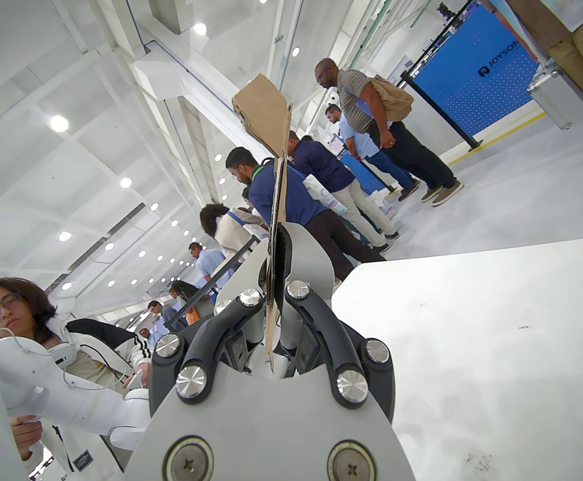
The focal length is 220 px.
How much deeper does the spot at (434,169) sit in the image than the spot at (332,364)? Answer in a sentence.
The gap is 2.09 meters.
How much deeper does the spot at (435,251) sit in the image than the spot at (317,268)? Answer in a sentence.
The gap is 1.61 meters.
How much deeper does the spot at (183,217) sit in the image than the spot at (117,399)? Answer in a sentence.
The gap is 5.47 meters.
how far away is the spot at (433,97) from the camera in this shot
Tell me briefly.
Roughly 2.41 meters.
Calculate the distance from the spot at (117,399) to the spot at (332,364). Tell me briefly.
Just about 0.64 meters.
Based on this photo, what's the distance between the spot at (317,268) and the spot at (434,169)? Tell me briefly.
About 2.66 meters.
